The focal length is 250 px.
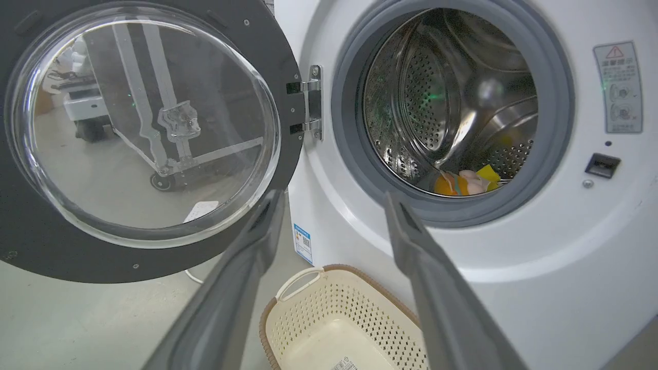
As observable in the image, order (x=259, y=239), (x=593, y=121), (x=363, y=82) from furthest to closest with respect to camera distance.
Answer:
(x=363, y=82) > (x=593, y=121) > (x=259, y=239)

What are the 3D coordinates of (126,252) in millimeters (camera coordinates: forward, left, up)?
(349, 285, -97)

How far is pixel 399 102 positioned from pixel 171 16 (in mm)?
607

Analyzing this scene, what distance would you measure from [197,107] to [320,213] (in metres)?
0.335

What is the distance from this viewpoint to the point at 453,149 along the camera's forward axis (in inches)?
28.02

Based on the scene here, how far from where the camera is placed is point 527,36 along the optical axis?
240 mm

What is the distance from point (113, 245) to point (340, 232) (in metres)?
0.390

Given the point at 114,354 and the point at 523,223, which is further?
the point at 114,354

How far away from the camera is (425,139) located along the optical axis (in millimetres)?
749

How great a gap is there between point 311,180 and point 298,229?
0.603 ft

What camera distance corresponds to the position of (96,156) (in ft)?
1.031

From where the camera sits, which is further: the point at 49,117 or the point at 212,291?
the point at 49,117

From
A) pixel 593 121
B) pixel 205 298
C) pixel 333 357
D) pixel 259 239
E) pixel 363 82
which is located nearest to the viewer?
pixel 205 298

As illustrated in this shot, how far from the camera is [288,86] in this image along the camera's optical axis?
44.3 cm

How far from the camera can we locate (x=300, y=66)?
1.530 feet

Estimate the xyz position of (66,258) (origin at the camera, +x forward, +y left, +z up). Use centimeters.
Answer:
(30.3, 33.2, -9.5)

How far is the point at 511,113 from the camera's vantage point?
581 mm

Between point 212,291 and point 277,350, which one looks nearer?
point 212,291

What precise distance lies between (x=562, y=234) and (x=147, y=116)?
53.3 centimetres

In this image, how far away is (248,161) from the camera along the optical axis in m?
0.437

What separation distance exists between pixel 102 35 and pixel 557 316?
648mm

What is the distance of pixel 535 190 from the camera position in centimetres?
28.7

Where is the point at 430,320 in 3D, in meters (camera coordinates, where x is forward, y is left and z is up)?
(0.064, -0.027, -0.036)
